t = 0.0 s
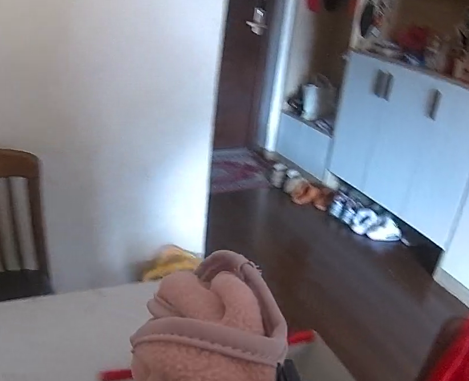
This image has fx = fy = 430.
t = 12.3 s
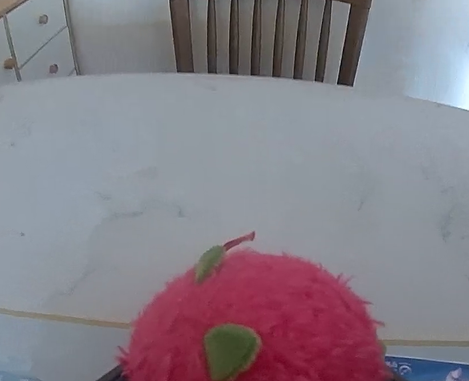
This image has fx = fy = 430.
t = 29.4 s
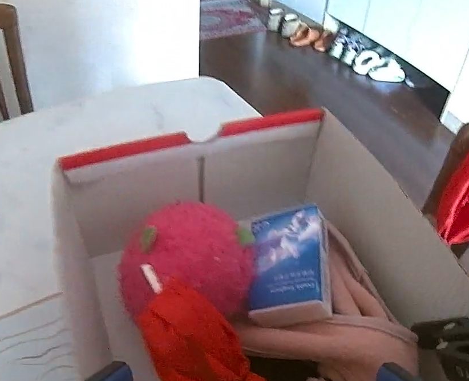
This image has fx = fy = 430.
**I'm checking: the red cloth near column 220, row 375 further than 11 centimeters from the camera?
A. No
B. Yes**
B. Yes

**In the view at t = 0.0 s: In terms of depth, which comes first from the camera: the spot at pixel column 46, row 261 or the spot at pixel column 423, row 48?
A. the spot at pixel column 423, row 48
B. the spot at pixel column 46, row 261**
B. the spot at pixel column 46, row 261

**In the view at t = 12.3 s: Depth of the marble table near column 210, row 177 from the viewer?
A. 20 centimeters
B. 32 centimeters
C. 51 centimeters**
B. 32 centimeters

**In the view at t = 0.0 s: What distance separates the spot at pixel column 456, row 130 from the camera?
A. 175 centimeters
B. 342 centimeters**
A. 175 centimeters

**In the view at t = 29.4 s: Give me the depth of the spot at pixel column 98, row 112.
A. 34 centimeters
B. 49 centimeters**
B. 49 centimeters

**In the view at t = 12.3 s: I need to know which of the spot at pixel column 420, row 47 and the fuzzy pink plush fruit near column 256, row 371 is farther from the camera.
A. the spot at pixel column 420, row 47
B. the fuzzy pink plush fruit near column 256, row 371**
A. the spot at pixel column 420, row 47

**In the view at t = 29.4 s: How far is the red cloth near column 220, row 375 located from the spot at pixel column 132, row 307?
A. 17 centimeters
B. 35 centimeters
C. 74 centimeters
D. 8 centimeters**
D. 8 centimeters

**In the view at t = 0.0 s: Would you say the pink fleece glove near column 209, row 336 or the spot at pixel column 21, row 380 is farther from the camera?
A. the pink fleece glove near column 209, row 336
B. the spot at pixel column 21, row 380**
B. the spot at pixel column 21, row 380

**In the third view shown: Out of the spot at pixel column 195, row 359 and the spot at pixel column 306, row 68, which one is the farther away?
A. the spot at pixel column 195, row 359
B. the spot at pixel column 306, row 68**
B. the spot at pixel column 306, row 68

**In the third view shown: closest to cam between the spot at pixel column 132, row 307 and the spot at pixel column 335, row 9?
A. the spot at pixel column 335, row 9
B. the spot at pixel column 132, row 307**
B. the spot at pixel column 132, row 307

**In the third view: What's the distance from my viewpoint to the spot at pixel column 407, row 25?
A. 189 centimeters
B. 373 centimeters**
A. 189 centimeters

